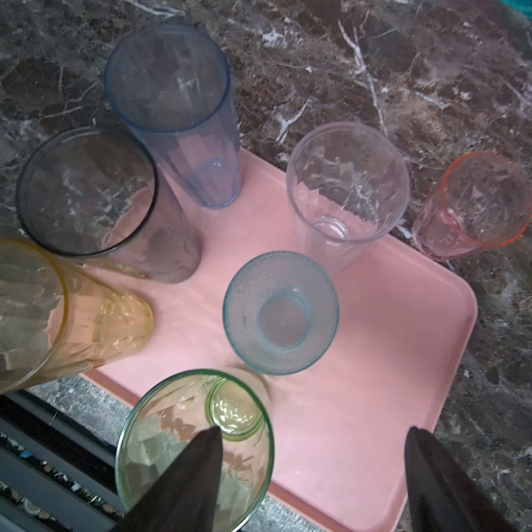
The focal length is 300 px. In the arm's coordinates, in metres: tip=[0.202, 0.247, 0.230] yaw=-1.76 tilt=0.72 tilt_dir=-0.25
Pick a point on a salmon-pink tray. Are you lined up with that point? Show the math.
Salmon-pink tray: at (343, 412)
Spot straight below the gripper: (297, 384)
Offset right in the image: about 0.047 m
Offset up in the image: about -0.026 m
Image right, in the arm's axes = (cos(yaw), sin(yaw)) = (cos(-1.76), sin(-1.76)) = (-0.188, -0.982)
Image up, in the arm's axes = (-sin(yaw), cos(yaw)) = (0.982, -0.188)
Move = offset right * image right + offset up * image up = 0.047 * (-0.188, -0.982) + (-0.026) * (0.982, -0.188) = (-0.034, -0.041) m
Goal = tip + move = (0.202, 0.247) + (-0.034, -0.041) = (0.168, 0.206) m
Distance to move = sqrt((-0.034)^2 + (-0.041)^2) = 0.053 m
Lined up (within 0.02 m)? 0.053 >= 0.02, so no
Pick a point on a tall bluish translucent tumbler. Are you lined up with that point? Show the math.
Tall bluish translucent tumbler: at (166, 72)
Spot straight below the gripper: (297, 384)
Offset right in the image: about -0.104 m
Offset up in the image: about 0.222 m
Image right, in the arm's axes = (cos(yaw), sin(yaw)) = (cos(-1.76), sin(-1.76)) = (-0.188, -0.982)
Image up, in the arm's axes = (-sin(yaw), cos(yaw)) = (0.982, -0.188)
Move = offset right * image right + offset up * image up = -0.104 * (-0.188, -0.982) + 0.222 * (0.982, -0.188) = (0.238, 0.060) m
Goal = tip + move = (0.202, 0.247) + (0.238, 0.060) = (0.440, 0.307) m
Distance to move = sqrt(0.238^2 + 0.060^2) = 0.245 m
Lined up (within 0.02 m)? 0.245 >= 0.02, so no
